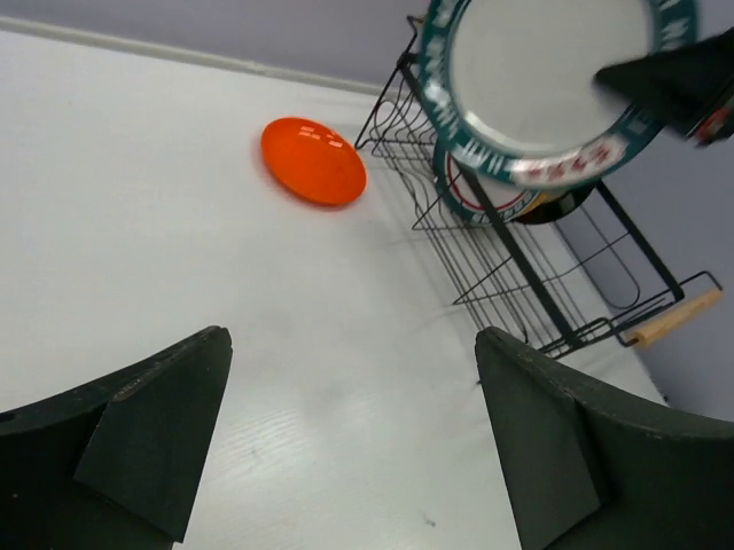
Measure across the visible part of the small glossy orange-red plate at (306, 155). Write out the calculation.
Actual size: about 14.7 cm
Edge pixels: (269, 125), (357, 197)
Size in pixels = sqrt((357 - 269)^2 + (197 - 125)^2) = 114 px
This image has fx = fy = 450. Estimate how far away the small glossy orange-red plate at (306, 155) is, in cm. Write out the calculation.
Depth = focal length * actual size / size in pixels = 450 * 14.7 / 114 = 58.0 cm
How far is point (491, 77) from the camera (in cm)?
35.4
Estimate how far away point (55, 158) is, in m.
0.42
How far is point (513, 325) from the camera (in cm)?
63.7
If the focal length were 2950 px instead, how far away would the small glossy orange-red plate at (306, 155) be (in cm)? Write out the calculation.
Depth = focal length * actual size / size in pixels = 2950 * 14.7 / 114 = 380.4 cm
